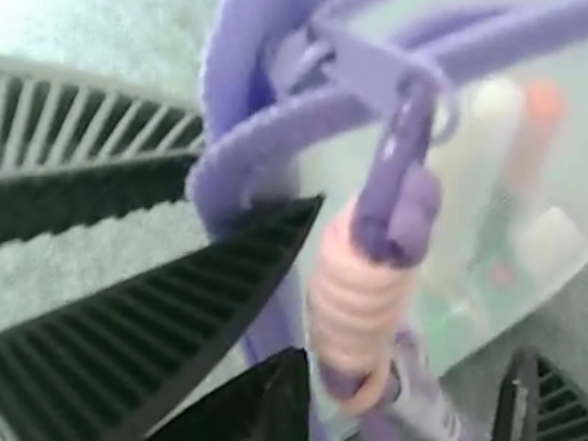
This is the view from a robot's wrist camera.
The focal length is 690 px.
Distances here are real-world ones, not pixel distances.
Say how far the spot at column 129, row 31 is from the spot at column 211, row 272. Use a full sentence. Between the spot at column 129, row 31 and the spot at column 211, row 272, the distance is 34.6 centimeters.
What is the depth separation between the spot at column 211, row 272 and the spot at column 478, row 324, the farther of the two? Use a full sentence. Compared with the spot at column 211, row 272, the spot at column 478, row 324 is farther from the lens by 17.0 centimeters.
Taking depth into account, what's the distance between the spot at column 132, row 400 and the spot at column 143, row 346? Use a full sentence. As the crow flies, the spot at column 132, row 400 to the spot at column 143, row 346 is 0.8 centimeters.
